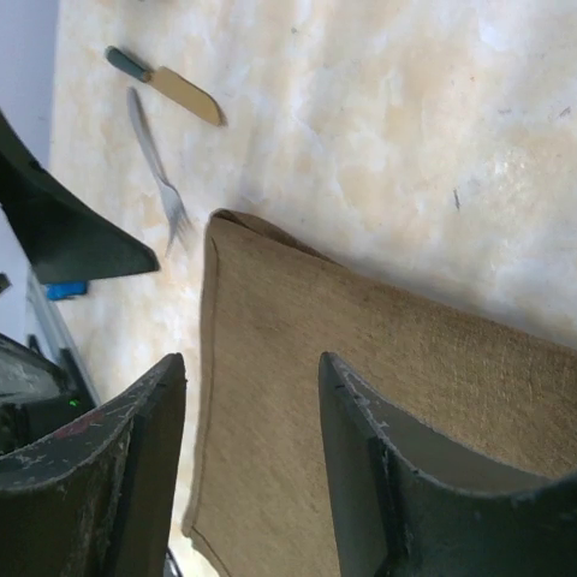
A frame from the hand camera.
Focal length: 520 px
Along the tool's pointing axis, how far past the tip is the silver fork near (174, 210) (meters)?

0.209 m

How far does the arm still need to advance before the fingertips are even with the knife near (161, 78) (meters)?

0.279 m

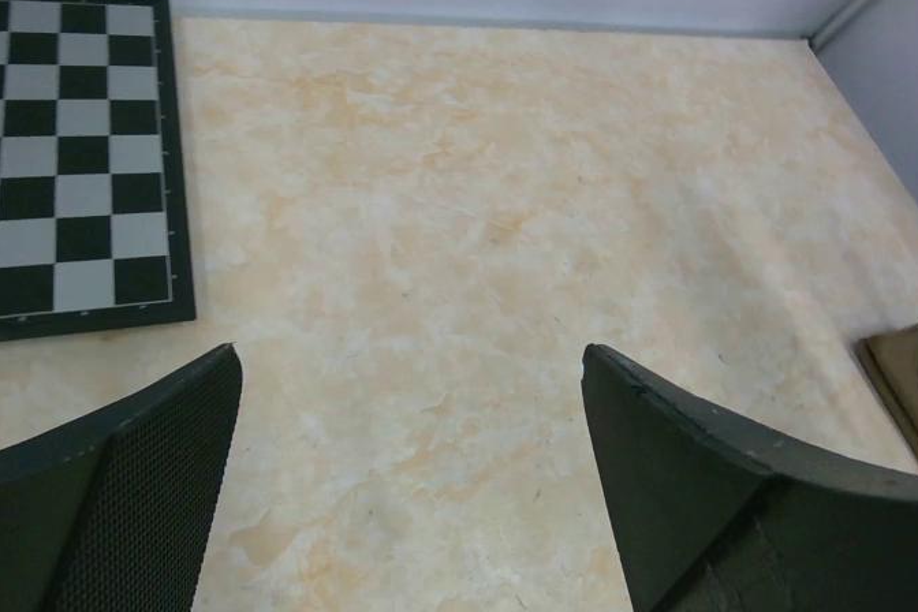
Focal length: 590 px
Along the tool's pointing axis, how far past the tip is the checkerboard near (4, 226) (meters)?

0.203 m

